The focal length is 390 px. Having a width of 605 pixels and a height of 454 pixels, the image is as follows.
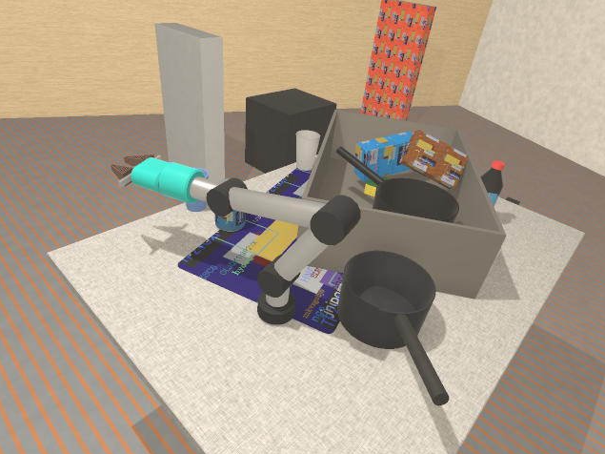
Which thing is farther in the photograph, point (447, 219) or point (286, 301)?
point (447, 219)

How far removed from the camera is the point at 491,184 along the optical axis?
1017 mm

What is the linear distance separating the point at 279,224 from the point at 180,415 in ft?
1.722

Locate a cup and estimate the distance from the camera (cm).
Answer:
[306, 149], 121.3 cm

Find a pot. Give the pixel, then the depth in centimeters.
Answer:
[393,293], 82.1 centimeters

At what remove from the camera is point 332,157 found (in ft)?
4.442

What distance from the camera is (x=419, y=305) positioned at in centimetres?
77.0

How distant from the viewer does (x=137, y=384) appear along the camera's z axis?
1.446 metres

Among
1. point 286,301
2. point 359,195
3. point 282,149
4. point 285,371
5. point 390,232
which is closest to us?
point 285,371

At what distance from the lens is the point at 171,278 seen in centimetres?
79.6

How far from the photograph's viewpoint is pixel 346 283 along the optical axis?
0.696 meters

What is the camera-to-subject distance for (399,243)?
31.31 inches

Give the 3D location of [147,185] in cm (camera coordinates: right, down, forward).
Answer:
(-29.7, -7.9, 74.5)

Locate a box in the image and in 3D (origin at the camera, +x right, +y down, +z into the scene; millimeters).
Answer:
(383,154), at (236, -209, 1133)

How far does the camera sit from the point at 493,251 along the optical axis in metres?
0.766

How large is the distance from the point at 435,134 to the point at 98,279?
40.87 inches

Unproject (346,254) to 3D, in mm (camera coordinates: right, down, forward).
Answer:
(94, 58, 834)

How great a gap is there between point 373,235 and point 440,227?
5.10 inches

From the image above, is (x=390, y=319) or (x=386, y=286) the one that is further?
(x=386, y=286)

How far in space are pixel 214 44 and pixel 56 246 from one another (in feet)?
4.300
